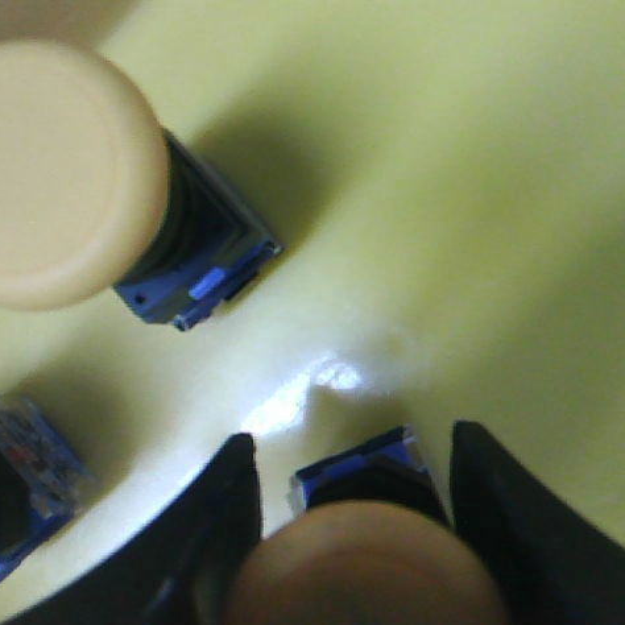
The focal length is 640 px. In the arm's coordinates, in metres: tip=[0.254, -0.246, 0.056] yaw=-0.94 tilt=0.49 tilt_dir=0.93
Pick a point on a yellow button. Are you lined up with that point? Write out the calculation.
Yellow button: at (368, 562)
Spot straight below the gripper: (361, 477)
Error right in the picture ≈ 0.006 m
Error up in the picture ≈ -0.005 m
Picture right, in the arm's axes = (cos(yaw), sin(yaw)) = (cos(-0.94), sin(-0.94)) = (0.590, -0.808)
Picture up, in the arm's axes = (-sin(yaw), cos(yaw)) = (0.808, 0.590)
Move = error right × picture right + error up × picture up = 0.006 × (0.590, -0.808) + (-0.005) × (0.808, 0.590) = (-0.001, -0.008) m
New position = tip + move = (0.254, -0.246) + (-0.001, -0.008) = (0.253, -0.254) m
Distance to move = √((-0.001)² + (-0.008)²) = 0.008 m
Lined up (within 0.02 m)? 0.008 < 0.02, so yes
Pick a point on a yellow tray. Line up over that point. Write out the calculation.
Yellow tray: at (526, 224)
Spot straight below the gripper: (361, 477)
Error right in the picture ≈ 0.037 m
Error up in the picture ≈ 0.054 m
Picture right, in the arm's axes = (cos(yaw), sin(yaw)) = (cos(-0.94), sin(-0.94)) = (0.590, -0.808)
Picture up, in the arm's axes = (-sin(yaw), cos(yaw)) = (0.808, 0.590)
Move = error right × picture right + error up × picture up = 0.037 × (0.590, -0.808) + 0.054 × (0.808, 0.590) = (0.065, 0.002) m
New position = tip + move = (0.254, -0.246) + (0.065, 0.002) = (0.319, -0.244) m
Distance to move = √(0.065² + 0.002²) = 0.065 m
Already lined up (within 0.02 m)? 0.065 ≥ 0.02, so no
